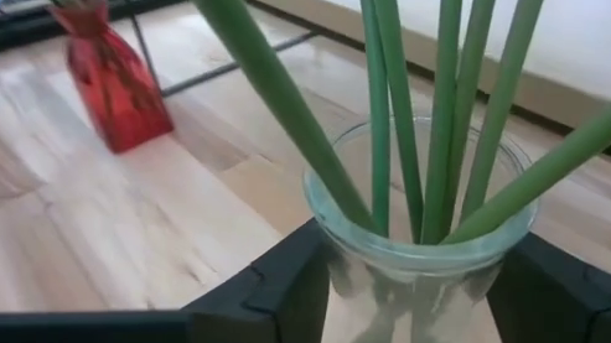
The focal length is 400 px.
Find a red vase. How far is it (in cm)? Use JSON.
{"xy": [113, 79], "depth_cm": 30.0}
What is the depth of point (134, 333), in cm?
3.5
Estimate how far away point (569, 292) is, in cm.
6.5
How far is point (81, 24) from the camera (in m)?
0.28
